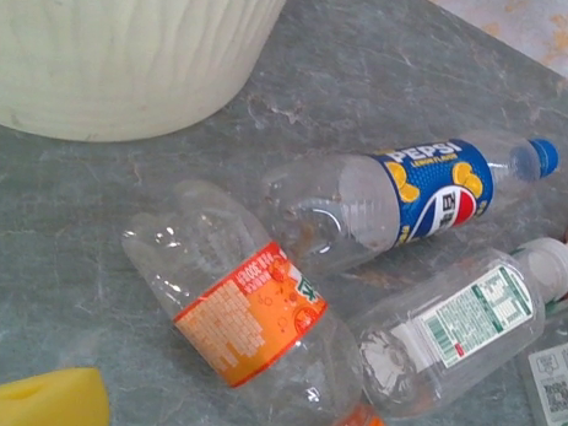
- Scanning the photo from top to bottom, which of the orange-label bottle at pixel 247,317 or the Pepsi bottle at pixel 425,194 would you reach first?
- The Pepsi bottle.
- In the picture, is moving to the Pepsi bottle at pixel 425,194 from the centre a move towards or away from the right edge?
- Towards.
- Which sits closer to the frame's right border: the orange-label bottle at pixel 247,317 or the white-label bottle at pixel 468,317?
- The white-label bottle.
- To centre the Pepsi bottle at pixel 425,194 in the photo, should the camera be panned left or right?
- Right.
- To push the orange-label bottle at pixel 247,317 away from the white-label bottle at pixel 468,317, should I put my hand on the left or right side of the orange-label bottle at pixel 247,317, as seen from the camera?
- Right.
